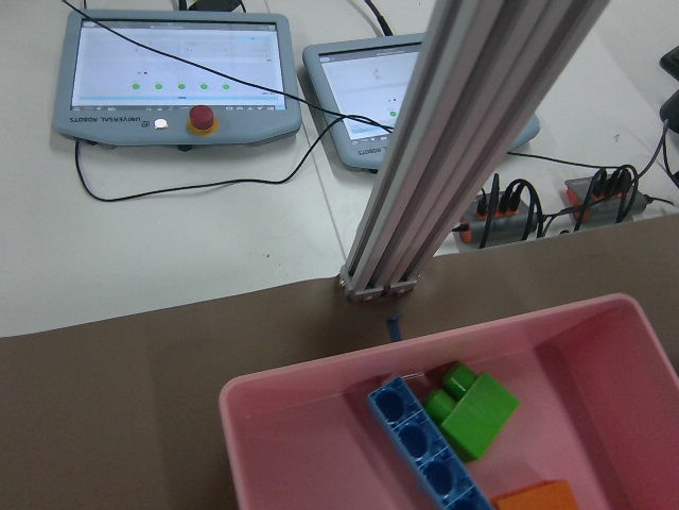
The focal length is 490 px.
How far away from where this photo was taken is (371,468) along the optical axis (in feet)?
1.24

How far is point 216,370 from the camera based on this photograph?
39.4 centimetres

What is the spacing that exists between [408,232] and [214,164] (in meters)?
0.33

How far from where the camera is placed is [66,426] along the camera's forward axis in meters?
0.36

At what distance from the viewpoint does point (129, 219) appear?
559 mm

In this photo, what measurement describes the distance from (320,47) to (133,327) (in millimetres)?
457

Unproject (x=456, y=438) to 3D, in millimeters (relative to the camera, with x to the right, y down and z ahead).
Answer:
(89, 138, 377)

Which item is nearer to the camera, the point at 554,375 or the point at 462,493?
the point at 462,493

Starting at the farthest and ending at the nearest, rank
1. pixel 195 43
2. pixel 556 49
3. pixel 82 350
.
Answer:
pixel 195 43 > pixel 82 350 > pixel 556 49

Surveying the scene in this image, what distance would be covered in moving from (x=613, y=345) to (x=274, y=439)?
279 mm

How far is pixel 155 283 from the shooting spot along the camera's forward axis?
52.8 centimetres

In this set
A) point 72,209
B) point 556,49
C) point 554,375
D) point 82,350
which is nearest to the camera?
point 556,49

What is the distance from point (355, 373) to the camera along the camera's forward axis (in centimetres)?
36.5

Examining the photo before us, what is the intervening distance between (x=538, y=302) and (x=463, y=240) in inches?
4.21

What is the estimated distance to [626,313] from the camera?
0.38m

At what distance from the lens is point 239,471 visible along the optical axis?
29.1 cm

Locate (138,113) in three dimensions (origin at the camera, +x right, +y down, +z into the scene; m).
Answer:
(-0.243, -0.174, 0.595)

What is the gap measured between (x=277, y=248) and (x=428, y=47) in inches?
14.00

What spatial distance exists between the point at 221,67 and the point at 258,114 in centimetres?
8.6

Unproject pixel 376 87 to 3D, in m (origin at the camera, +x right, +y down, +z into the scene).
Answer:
(0.048, -0.227, 0.658)

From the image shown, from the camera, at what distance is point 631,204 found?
1.926ft

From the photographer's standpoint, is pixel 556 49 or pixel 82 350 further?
pixel 82 350

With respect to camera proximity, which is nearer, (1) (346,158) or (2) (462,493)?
(2) (462,493)
